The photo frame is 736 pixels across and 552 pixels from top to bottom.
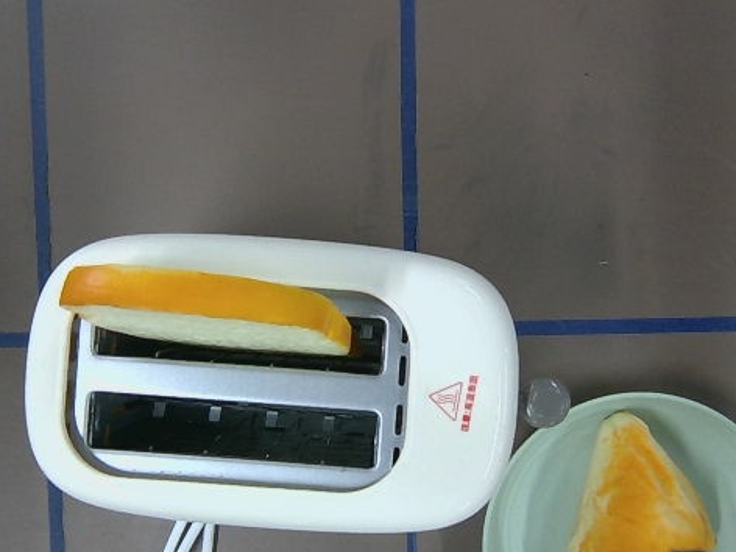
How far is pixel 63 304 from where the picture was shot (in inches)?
10.40

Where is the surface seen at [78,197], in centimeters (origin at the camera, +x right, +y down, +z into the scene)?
(-19.2, -5.2, 49.0)

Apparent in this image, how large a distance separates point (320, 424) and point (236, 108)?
0.778 ft

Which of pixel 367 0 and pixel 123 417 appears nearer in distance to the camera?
pixel 123 417

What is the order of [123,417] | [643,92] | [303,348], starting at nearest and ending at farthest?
[303,348]
[123,417]
[643,92]

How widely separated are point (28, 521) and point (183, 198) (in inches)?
9.73

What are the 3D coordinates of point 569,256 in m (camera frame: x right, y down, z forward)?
(0.134, -0.013, 0.479)

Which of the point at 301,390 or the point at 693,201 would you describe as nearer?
the point at 301,390

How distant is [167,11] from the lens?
0.485 meters

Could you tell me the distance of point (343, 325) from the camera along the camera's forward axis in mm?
301

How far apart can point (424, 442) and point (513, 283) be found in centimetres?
19.1

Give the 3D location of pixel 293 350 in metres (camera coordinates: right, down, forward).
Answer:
(-0.033, 0.033, 0.321)

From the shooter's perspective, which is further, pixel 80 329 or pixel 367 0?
pixel 367 0

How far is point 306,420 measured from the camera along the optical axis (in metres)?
0.349

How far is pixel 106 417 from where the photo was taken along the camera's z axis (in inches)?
13.35

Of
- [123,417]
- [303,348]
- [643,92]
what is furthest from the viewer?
[643,92]

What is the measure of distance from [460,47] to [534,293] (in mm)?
168

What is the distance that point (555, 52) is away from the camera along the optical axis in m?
0.476

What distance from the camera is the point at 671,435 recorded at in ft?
1.549

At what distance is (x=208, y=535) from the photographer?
485 millimetres

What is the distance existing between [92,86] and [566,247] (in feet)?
1.082

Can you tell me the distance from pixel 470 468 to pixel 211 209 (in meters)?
0.261

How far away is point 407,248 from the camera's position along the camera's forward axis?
1.583 feet
